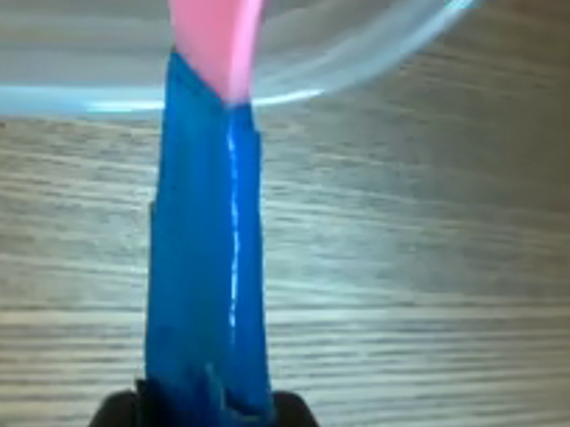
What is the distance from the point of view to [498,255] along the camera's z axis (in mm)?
280

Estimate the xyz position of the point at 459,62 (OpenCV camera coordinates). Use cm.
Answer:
(4.3, -3.8, 22.8)

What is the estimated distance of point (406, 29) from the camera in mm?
214

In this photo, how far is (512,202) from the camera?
10.54 inches

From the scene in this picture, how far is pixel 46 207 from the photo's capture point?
0.684 ft

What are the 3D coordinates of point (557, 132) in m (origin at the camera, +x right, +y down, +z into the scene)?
(0.075, -0.023, 0.256)

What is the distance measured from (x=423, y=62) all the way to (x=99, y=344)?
0.111 metres

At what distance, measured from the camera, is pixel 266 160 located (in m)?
0.224

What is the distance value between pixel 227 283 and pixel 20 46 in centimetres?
11.8

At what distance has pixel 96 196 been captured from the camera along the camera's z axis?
8.34 inches

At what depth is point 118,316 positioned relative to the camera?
23.8 cm

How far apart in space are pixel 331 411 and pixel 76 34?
16.2cm

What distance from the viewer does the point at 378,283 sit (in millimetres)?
268

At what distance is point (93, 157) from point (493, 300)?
0.474 feet

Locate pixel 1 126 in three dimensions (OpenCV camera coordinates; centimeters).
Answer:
(-6.2, -1.9, 19.1)

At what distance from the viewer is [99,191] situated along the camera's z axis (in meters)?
0.211
